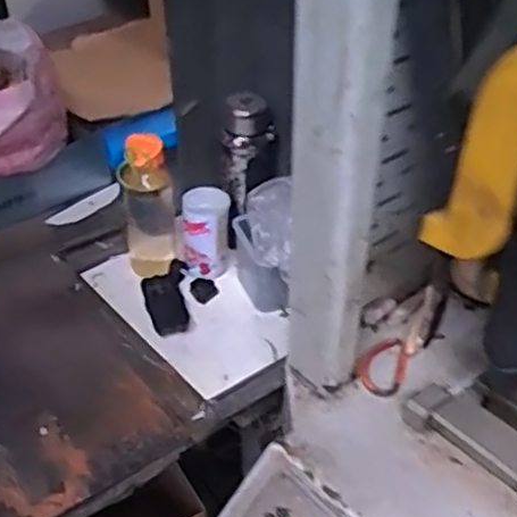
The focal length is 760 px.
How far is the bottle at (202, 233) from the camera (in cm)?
107.6
